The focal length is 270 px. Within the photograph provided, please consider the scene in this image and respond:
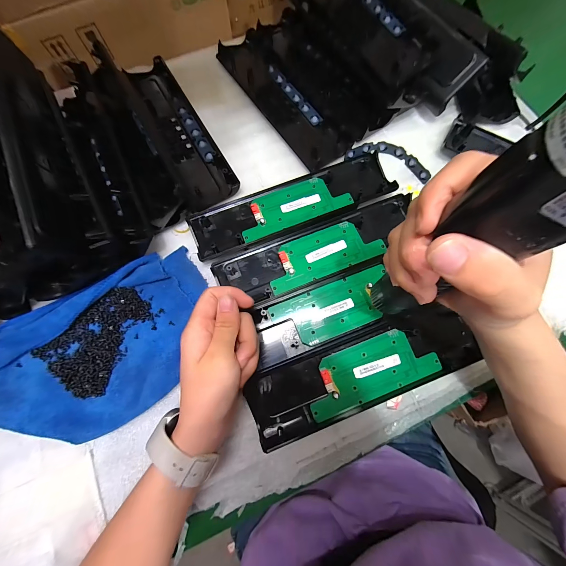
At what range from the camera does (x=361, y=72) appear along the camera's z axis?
1.152 feet

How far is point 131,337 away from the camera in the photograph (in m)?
0.291

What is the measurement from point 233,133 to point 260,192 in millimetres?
93

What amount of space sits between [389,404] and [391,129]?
13.66 inches

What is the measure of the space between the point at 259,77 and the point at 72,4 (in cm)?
62.4

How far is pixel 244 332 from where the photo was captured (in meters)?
0.236

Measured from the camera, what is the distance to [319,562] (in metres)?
0.297

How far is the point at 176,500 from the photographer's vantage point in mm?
207

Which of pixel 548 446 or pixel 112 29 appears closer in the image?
pixel 548 446

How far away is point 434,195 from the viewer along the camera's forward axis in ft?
0.425

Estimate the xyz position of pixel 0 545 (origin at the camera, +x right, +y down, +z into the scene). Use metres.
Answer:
(-0.251, 0.233, 0.240)

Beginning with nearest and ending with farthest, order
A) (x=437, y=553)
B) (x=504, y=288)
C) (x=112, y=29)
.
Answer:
(x=504, y=288), (x=437, y=553), (x=112, y=29)

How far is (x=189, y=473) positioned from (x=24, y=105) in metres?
0.360

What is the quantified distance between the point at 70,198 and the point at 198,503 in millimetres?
320

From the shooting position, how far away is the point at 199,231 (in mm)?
323

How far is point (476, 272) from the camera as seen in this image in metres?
0.113

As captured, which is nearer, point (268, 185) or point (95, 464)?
point (95, 464)

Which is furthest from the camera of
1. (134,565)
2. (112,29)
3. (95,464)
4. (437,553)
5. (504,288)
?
(112,29)

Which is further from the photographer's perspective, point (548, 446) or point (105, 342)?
point (105, 342)

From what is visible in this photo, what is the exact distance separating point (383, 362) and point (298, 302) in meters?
0.106

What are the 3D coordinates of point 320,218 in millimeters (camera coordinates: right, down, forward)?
(45, -77, 325)

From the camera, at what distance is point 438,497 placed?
12.60 inches

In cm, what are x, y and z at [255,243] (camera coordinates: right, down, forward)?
(-3.2, -4.6, 31.7)
